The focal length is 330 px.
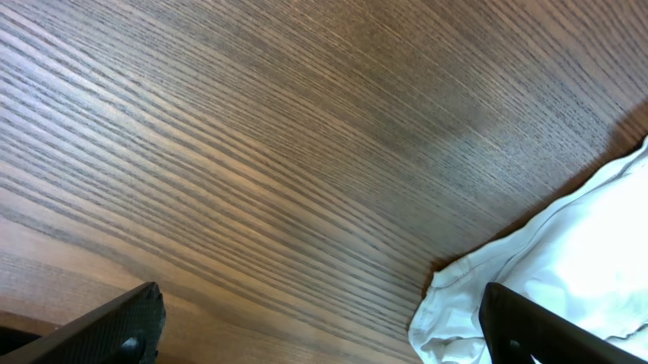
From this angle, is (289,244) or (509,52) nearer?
(509,52)

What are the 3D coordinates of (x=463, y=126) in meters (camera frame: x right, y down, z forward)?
(0.076, -0.031, 0.181)

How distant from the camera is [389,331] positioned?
27.8 cm

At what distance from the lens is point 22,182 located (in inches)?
7.10

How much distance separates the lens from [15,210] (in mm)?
190

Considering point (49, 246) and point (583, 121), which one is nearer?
point (583, 121)

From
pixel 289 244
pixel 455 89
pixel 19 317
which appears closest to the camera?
pixel 455 89

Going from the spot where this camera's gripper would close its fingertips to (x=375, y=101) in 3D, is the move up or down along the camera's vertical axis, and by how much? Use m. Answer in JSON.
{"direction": "up", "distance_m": 0.076}

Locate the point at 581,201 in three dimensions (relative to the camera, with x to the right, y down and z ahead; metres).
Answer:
(0.163, 0.012, 0.206)

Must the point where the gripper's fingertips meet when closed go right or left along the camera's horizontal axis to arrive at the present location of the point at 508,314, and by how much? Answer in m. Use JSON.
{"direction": "right", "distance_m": 0.047}

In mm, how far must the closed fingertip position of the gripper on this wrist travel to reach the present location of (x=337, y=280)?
149

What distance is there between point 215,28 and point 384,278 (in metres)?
0.193

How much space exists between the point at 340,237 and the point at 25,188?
18.4cm

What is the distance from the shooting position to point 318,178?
192 mm

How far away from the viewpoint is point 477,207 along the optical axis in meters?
0.212

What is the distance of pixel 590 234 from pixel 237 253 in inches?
9.30

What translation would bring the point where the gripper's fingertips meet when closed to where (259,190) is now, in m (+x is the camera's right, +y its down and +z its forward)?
(-0.037, -0.029, 0.098)

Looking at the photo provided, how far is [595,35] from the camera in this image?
15.9 cm

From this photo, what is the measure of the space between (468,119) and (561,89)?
0.050 meters

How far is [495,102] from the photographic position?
174 mm

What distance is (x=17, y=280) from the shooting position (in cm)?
21.9

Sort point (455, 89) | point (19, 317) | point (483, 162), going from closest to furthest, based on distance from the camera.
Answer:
point (455, 89), point (483, 162), point (19, 317)

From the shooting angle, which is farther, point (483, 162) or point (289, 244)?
point (289, 244)

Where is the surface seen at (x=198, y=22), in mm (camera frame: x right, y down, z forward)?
(-56, -71, 145)

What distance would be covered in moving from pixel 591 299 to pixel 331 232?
0.214 meters

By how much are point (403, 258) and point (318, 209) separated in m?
0.075

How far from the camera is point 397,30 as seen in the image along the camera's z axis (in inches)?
5.98
